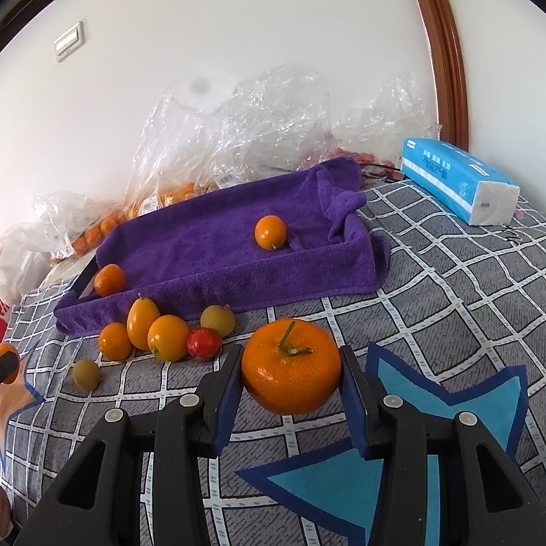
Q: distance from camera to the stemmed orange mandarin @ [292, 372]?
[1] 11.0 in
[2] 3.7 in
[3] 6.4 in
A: 2
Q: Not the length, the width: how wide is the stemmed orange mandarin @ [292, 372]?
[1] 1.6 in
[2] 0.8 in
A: 1
